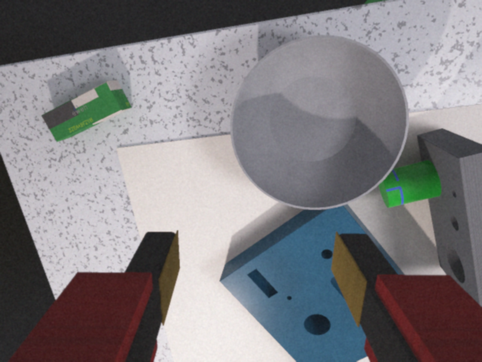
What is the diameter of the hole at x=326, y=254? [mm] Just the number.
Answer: 11
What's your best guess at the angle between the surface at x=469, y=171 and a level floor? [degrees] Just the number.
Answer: 0
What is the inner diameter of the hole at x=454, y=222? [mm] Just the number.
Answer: 15
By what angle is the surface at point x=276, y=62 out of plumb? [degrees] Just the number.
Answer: 30
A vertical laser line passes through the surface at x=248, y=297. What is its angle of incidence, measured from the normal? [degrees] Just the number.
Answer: 0
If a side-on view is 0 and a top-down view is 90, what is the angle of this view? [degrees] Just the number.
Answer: 69
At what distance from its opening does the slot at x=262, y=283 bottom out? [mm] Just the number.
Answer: 13
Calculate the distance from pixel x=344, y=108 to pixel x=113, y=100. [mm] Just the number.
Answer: 223
